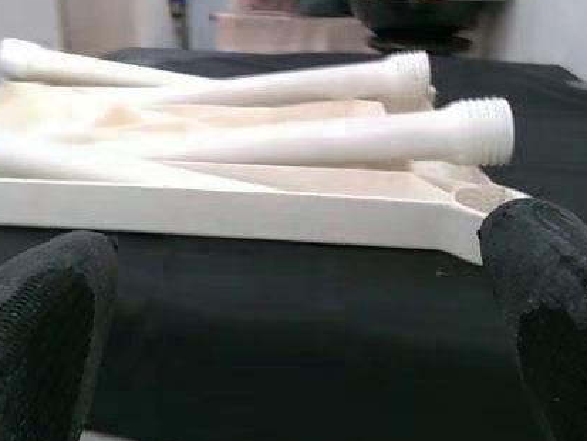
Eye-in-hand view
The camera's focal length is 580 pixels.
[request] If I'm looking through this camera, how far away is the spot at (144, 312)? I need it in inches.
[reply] 11.6 in.
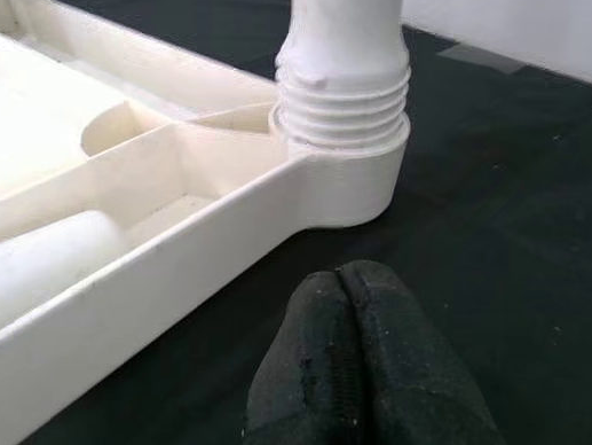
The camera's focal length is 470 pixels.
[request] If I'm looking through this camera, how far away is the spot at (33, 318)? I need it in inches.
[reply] 4.7 in.
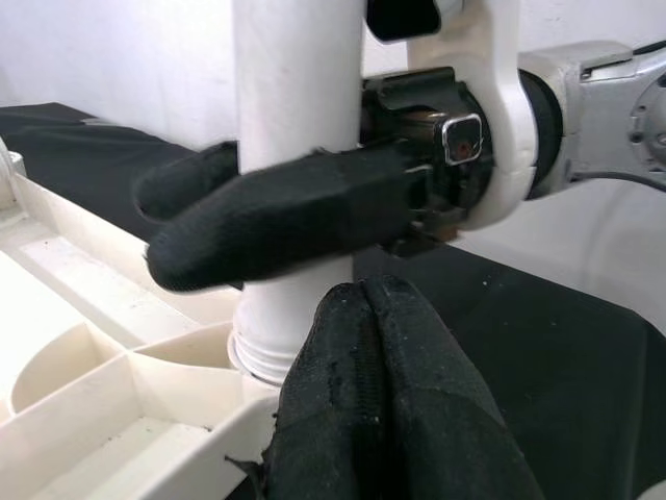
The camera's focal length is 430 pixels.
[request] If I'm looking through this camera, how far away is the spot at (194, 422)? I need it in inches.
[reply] 6.3 in.
